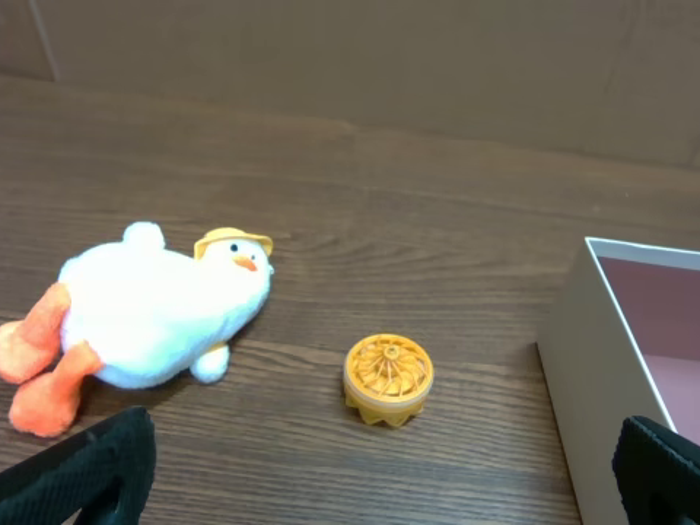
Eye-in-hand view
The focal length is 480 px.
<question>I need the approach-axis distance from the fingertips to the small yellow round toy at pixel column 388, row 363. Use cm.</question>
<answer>15.2</answer>
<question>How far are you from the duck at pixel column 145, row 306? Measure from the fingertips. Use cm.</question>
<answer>18.6</answer>
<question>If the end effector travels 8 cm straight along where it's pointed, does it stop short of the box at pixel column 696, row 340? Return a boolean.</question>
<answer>true</answer>
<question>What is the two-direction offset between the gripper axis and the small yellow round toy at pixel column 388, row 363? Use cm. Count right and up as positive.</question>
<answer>[0.1, -10.1]</answer>
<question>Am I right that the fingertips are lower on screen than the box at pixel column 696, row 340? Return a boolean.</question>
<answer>true</answer>
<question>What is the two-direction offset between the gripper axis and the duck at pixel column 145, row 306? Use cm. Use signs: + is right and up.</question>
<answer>[-12.1, -5.1]</answer>
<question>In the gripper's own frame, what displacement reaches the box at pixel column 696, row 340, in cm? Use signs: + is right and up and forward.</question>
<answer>[21.1, -11.6, 19.6]</answer>
